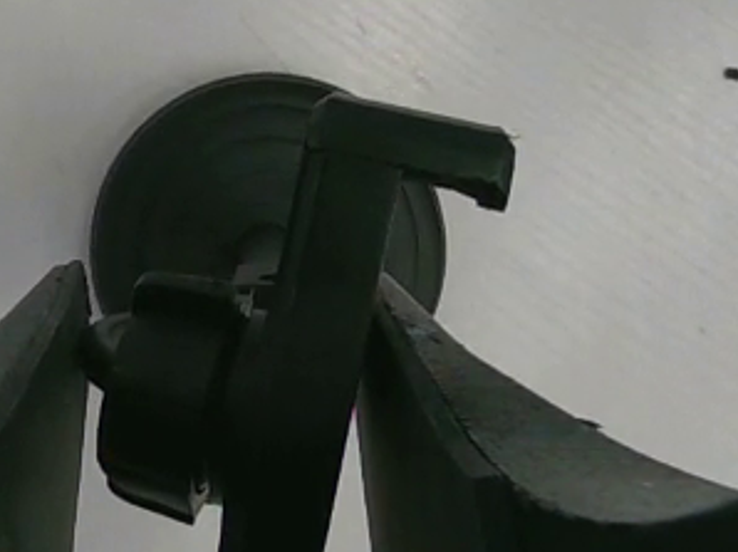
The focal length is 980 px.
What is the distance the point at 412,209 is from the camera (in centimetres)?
31.2

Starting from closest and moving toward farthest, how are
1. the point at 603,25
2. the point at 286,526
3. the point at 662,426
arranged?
the point at 286,526 → the point at 603,25 → the point at 662,426

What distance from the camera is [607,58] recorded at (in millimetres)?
319

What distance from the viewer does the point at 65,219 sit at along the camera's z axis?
1.002 feet

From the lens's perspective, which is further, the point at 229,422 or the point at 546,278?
the point at 546,278

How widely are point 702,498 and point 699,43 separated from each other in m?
0.28

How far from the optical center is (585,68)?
318 millimetres

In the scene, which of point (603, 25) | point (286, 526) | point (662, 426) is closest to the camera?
point (286, 526)

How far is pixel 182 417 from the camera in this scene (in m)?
0.12

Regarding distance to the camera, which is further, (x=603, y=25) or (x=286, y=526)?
(x=603, y=25)

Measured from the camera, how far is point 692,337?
13.40 inches

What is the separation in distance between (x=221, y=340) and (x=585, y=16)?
23.2cm

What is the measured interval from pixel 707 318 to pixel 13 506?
28.6 centimetres

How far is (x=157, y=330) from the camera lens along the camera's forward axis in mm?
122

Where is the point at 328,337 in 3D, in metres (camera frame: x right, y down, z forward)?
(-0.005, 0.007, 0.113)

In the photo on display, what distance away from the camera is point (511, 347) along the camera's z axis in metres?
0.33

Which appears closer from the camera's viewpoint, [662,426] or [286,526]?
[286,526]

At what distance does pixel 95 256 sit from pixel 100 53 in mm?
65

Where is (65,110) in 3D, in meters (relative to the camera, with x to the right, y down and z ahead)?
(-0.097, -0.053, 0.299)

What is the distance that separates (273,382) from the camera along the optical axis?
11.3cm

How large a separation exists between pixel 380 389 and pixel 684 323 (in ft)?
0.76

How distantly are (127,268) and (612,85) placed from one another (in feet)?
0.54

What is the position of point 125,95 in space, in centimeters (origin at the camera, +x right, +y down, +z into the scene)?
(-7.8, -5.8, 30.0)
